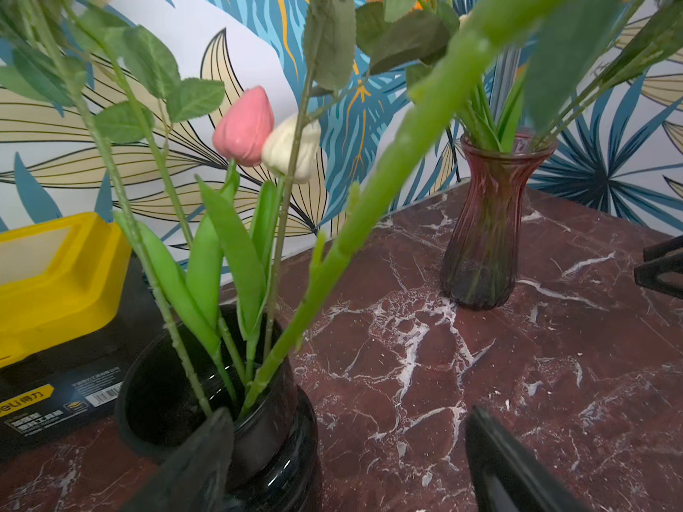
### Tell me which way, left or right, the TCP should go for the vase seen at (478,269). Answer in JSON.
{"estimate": "right"}

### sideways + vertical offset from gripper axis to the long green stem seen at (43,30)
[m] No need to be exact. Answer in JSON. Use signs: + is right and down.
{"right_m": -0.17, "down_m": -0.12}

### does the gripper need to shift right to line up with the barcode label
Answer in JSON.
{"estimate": false}

